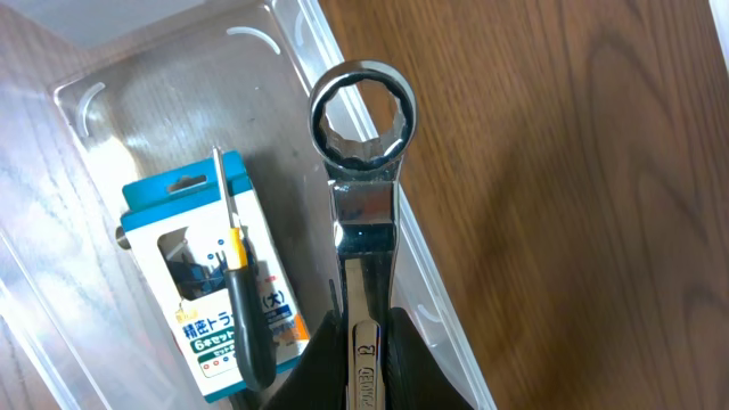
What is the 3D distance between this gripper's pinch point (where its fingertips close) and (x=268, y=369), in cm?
15.2

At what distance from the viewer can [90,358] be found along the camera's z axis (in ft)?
0.863

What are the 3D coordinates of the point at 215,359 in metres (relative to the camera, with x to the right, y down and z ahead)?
(-0.092, 0.099, 0.233)

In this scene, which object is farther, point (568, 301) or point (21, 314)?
point (568, 301)

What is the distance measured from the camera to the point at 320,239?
27.8cm

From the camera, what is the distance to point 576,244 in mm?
310

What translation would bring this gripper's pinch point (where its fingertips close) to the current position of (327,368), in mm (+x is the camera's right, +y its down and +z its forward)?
(-6, -6, -29)

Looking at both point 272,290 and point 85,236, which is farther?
point 85,236

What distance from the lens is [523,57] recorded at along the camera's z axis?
29.0 centimetres

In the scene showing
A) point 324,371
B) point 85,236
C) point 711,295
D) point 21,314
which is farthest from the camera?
point 711,295

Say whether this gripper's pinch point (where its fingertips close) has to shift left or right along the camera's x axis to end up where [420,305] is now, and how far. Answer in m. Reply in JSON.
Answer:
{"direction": "right", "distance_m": 0.048}

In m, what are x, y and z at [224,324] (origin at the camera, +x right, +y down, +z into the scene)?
(-0.085, 0.075, 0.230)

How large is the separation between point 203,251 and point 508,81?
0.836ft

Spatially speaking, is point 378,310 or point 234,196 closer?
point 378,310

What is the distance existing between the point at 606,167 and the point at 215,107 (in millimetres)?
315

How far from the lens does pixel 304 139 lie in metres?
0.271

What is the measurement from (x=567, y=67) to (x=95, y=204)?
0.371 m

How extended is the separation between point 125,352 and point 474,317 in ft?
0.876

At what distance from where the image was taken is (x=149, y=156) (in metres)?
0.258

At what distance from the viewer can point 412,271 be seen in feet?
0.945

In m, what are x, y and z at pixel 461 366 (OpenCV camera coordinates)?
(0.054, 0.088, 0.198)

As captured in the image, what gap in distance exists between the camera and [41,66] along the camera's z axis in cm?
24.4

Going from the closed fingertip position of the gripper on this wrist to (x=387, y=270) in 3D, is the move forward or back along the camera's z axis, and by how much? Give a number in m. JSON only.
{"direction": "back", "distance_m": 0.022}

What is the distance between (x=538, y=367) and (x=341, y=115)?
0.268 metres

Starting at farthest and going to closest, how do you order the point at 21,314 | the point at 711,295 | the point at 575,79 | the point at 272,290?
the point at 711,295 → the point at 575,79 → the point at 272,290 → the point at 21,314

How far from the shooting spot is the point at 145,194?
0.738ft

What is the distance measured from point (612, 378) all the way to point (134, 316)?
1.311ft
